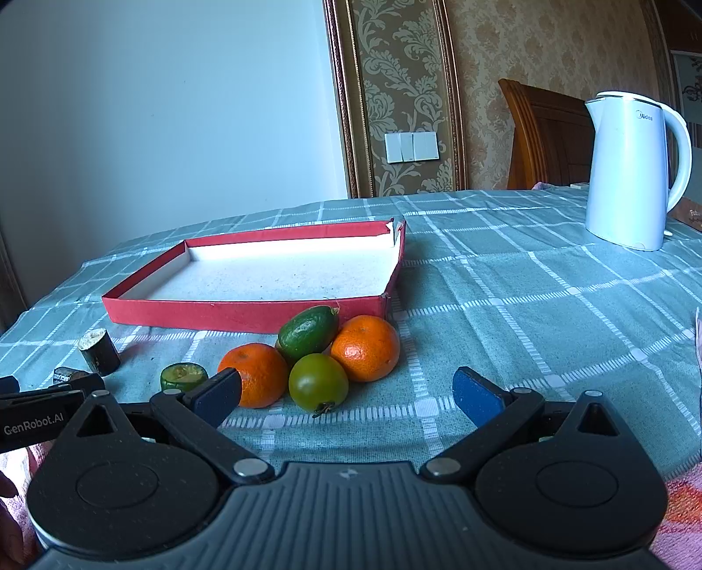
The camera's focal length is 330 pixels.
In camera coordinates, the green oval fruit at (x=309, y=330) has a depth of 20.2 centimeters.
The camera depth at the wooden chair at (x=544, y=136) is 96.1 centimeters.
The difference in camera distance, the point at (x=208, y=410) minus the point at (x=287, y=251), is -33.1 centimeters.
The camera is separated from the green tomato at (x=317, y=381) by 18.1 centimeters.
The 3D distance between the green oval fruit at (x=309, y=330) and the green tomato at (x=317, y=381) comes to 3.5 centimeters.
